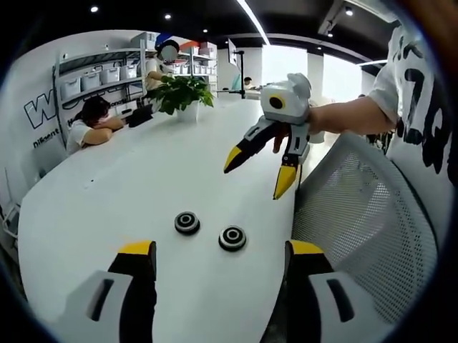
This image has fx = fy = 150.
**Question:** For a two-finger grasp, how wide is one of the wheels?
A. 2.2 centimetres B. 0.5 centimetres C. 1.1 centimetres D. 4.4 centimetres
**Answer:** D. 4.4 centimetres

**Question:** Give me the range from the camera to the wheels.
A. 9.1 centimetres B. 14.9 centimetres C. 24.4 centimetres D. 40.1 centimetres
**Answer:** C. 24.4 centimetres

